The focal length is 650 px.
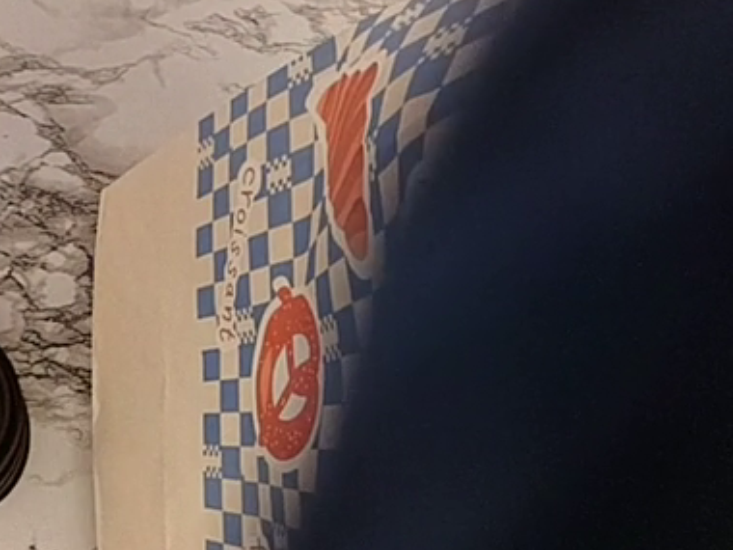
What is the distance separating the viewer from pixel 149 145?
0.400 meters

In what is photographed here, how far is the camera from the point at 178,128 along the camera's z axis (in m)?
0.411

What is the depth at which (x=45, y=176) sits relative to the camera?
1.198 ft

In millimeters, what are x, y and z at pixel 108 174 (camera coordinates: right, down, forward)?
(-162, -60, 383)

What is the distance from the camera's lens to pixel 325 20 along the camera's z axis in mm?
488

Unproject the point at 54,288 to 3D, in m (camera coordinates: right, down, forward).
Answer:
(-0.182, 0.010, 0.352)

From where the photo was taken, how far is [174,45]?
1.392ft

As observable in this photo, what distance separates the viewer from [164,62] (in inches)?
16.44

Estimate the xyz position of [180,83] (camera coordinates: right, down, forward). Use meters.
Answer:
(-0.129, -0.127, 0.420)

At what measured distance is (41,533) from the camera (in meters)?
0.312

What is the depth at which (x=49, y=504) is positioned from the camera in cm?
31.8

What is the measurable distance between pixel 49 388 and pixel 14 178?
0.416ft

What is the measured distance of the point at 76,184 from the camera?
37.2 centimetres
